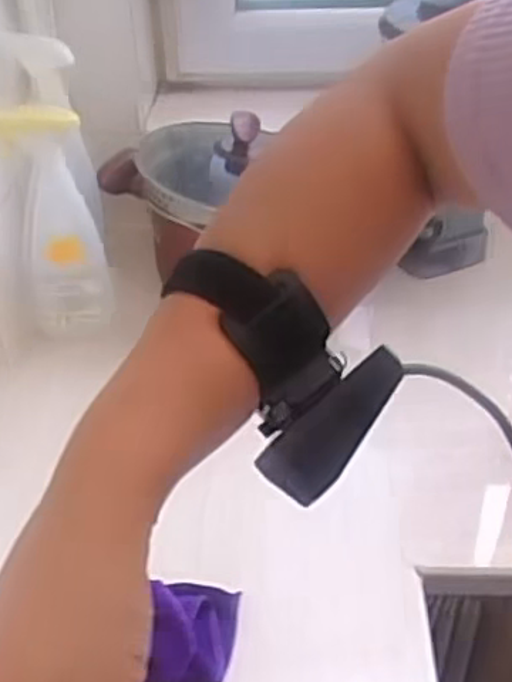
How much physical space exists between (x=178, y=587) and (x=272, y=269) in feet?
1.316

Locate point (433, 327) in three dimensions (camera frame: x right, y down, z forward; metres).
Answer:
(0.190, -0.016, 0.917)

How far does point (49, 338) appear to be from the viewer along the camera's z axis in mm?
941

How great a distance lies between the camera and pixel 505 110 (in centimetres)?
28.4

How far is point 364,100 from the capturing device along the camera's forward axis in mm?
359

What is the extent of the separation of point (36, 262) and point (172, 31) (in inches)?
19.19

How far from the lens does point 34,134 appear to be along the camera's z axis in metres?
0.858

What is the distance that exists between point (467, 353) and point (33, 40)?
57.4 centimetres

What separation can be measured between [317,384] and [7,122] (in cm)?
61.6

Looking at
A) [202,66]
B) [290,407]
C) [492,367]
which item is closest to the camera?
[290,407]

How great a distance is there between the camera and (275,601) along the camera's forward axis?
666 millimetres

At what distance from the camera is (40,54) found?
906mm

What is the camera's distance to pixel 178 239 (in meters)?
0.944

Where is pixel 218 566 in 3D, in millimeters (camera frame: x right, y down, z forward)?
(-30, 175, 667)

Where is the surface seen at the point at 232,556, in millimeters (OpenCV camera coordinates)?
(-19, 169, 672)

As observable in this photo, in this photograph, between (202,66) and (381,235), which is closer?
(381,235)

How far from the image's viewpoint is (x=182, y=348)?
0.310m

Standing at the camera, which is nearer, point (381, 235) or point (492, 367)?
point (381, 235)

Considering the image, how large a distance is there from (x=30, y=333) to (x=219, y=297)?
0.650 m

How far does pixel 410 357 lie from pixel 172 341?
63.8 cm

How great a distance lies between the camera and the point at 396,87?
35.6 cm

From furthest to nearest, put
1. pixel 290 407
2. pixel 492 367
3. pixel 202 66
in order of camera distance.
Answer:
pixel 202 66
pixel 492 367
pixel 290 407
